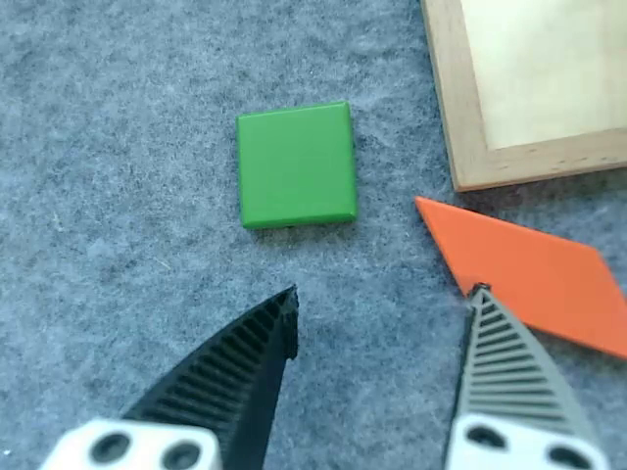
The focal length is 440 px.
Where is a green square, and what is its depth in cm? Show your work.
Location: (296, 165)
Opposite edges: (290, 108), (301, 224)
Apparent size = √((301 - 290)² + (224 - 108)²) = 117 px
Actual size ≈ 3.5 cm
Depth = focal length · actual size / apparent size = 440 · 3.5 / 117 = 13.2 cm
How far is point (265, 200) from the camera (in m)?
0.129
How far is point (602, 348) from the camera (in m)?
0.114
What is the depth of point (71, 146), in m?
0.150
